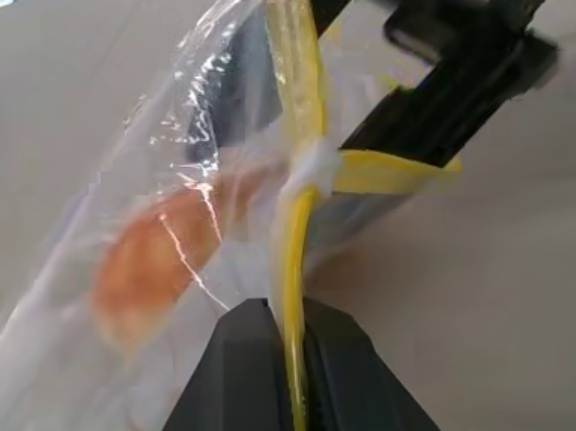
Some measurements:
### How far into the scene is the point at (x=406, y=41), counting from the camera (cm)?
17.0 cm

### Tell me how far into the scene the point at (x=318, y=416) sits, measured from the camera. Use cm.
6.8 cm

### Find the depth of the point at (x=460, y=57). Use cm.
15.0 cm

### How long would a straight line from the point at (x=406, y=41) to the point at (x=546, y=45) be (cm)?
3.5 cm

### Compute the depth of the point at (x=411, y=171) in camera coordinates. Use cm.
14.2 cm

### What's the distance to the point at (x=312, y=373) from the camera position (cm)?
7.3 cm

